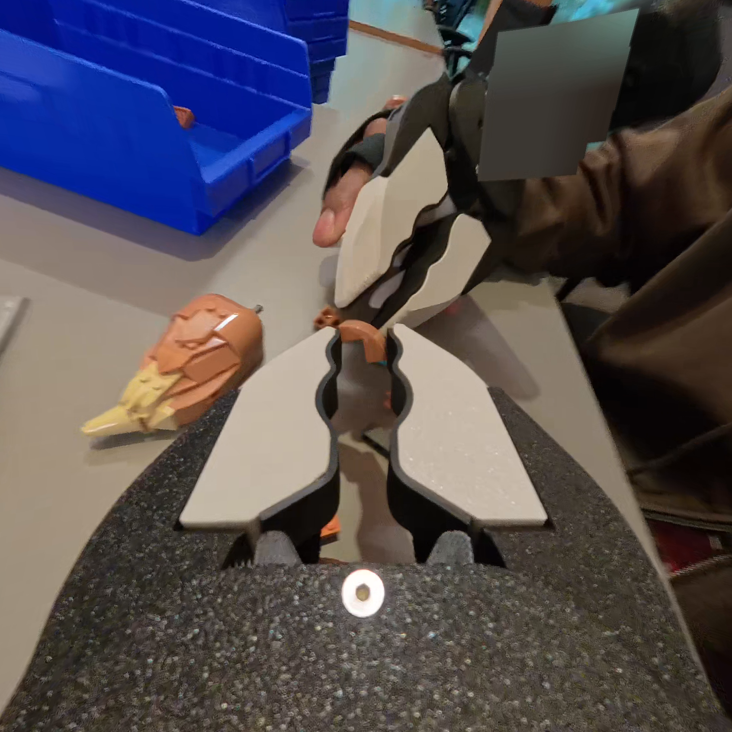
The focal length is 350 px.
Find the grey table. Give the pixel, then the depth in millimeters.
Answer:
(41, 479), 157 millimeters

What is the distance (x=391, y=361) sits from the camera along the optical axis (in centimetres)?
11.9

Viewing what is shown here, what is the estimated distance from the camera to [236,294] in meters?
0.249

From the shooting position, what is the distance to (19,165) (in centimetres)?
26.8

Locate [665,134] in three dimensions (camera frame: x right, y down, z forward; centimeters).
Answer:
(25.9, -20.1, 29.6)

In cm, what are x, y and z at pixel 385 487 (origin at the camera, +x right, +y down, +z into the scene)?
(1.0, 6.4, 18.7)

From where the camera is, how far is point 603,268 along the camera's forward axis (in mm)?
363

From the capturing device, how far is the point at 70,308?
0.212 metres

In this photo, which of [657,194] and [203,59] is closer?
[657,194]

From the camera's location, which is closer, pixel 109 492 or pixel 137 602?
pixel 137 602

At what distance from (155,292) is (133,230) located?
73 mm

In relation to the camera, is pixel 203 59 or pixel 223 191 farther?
pixel 203 59

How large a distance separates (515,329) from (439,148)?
0.574 ft

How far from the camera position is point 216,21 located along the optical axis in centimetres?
32.2

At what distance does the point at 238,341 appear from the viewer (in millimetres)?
189

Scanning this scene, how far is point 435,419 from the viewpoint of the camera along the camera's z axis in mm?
85

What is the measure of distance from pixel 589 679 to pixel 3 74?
368 mm

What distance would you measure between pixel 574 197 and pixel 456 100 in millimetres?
206
